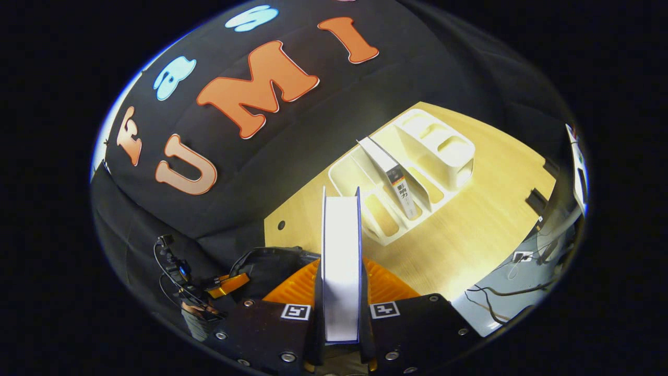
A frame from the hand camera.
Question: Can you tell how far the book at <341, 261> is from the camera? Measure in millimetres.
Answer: About 128 millimetres from the camera.

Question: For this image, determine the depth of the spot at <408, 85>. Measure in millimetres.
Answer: Looks like 586 millimetres.

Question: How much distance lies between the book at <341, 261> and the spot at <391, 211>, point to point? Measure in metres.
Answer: About 0.42 metres apart.

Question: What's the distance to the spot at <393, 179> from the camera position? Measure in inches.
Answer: Roughly 12 inches from the viewpoint.

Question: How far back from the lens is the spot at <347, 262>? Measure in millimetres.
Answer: 126 millimetres, roughly.

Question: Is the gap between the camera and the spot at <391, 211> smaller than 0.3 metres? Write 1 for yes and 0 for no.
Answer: 0

